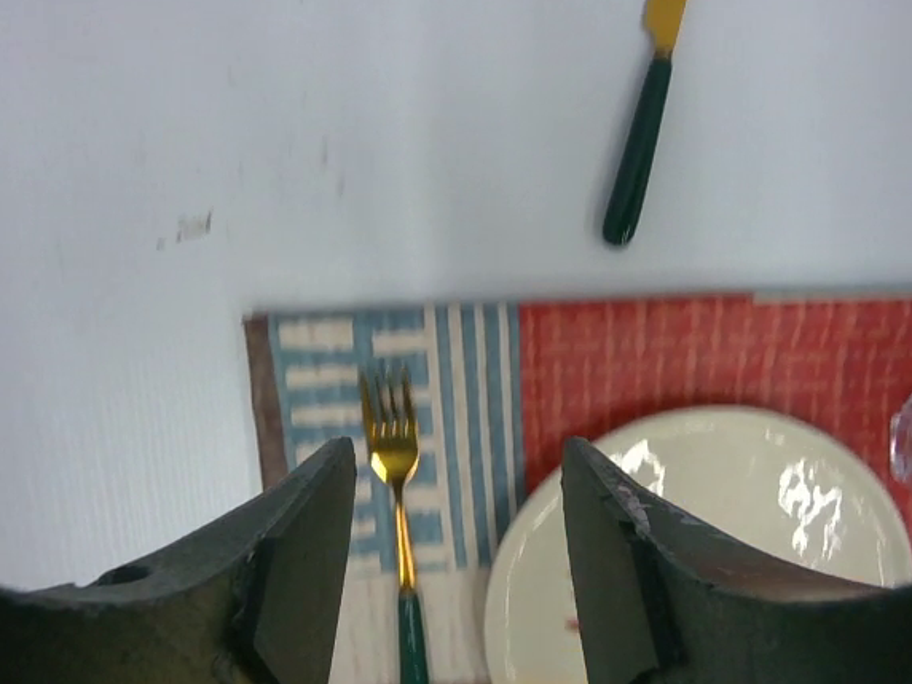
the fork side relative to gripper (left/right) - left
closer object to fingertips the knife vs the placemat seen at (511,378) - the placemat
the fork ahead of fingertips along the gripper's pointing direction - 0.083 m
